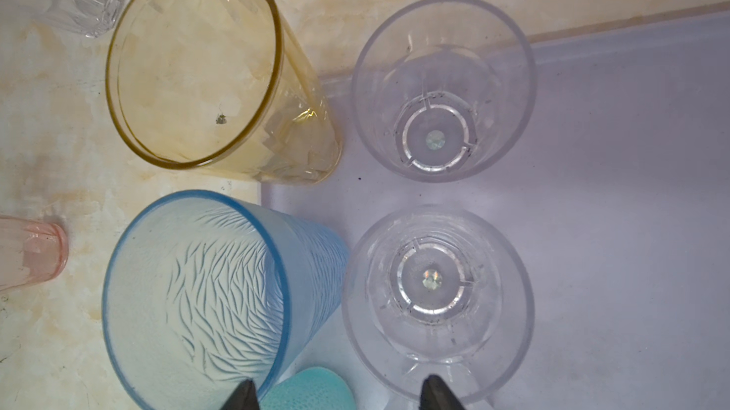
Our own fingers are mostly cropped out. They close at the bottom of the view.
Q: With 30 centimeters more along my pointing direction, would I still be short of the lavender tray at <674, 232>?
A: No.
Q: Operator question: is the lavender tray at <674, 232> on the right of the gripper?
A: Yes.
